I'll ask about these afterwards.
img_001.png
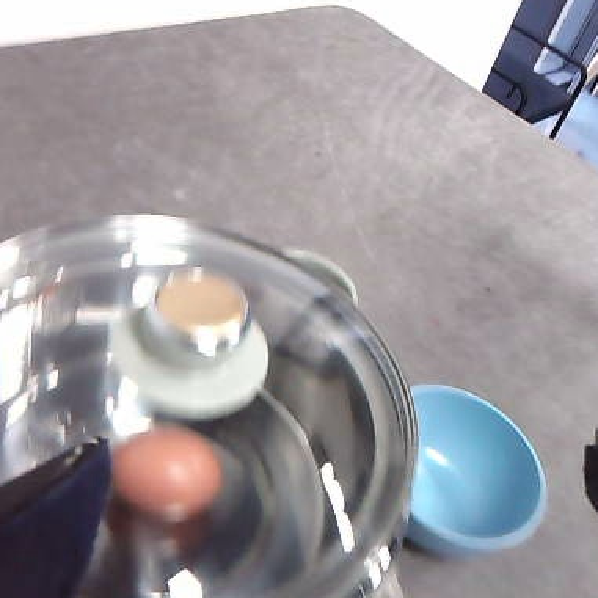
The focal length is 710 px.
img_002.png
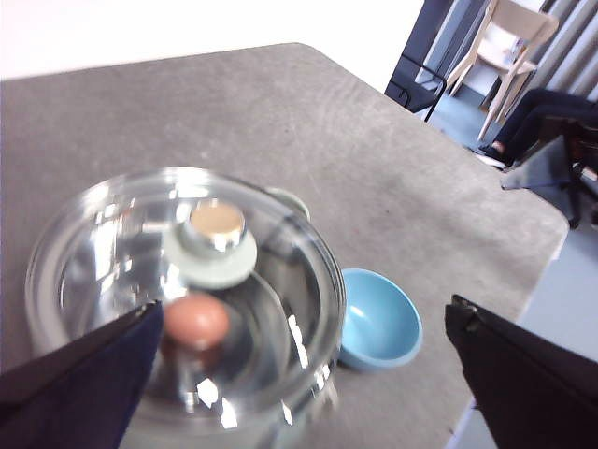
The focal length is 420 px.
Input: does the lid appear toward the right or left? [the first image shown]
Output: left
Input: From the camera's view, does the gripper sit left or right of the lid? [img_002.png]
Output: right
